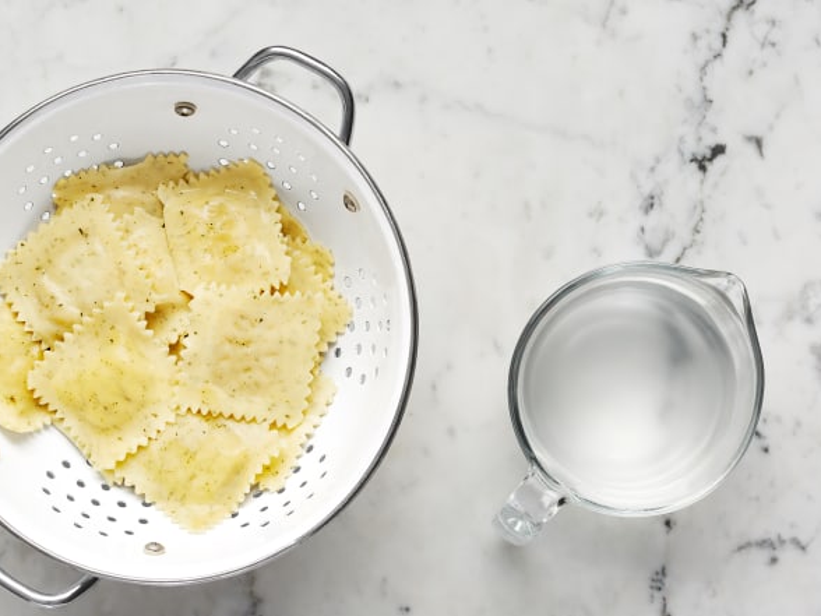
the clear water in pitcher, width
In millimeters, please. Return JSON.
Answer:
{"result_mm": 112}
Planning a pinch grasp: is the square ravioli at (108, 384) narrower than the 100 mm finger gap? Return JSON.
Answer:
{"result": true}
